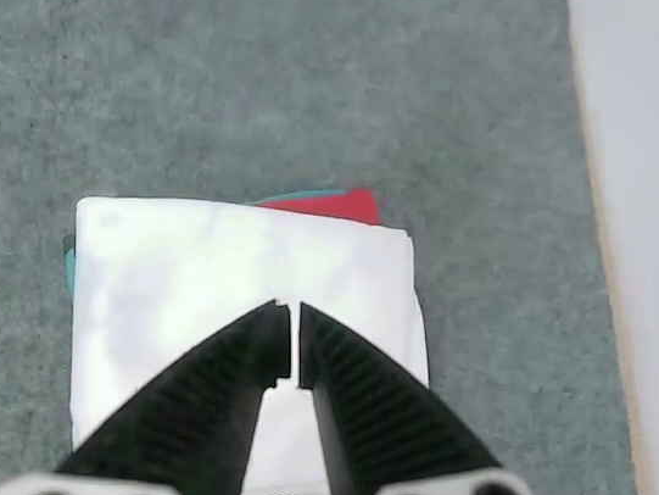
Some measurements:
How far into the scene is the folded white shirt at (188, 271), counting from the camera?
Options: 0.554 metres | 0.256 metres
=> 0.256 metres
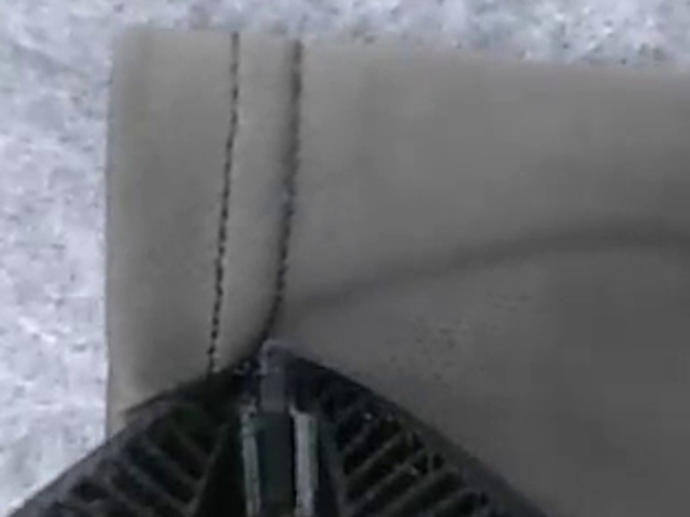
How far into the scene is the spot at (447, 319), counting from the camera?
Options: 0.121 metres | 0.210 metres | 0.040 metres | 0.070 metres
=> 0.121 metres
